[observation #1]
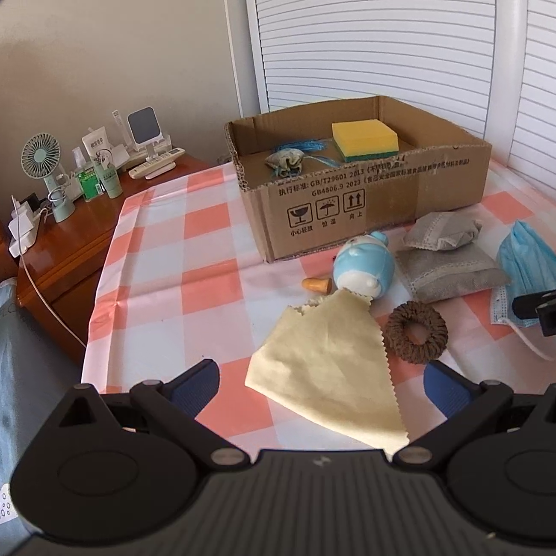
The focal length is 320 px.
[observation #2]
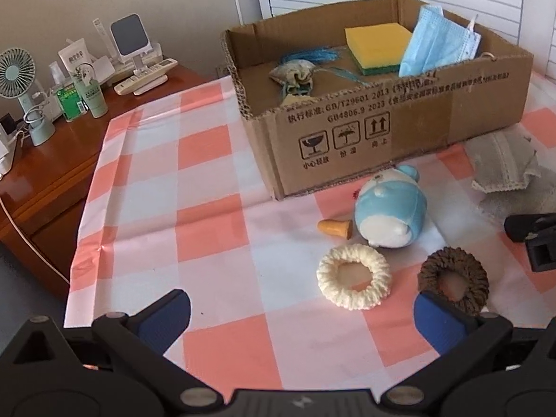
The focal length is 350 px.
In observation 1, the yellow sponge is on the right.
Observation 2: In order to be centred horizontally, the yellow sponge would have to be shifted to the left.
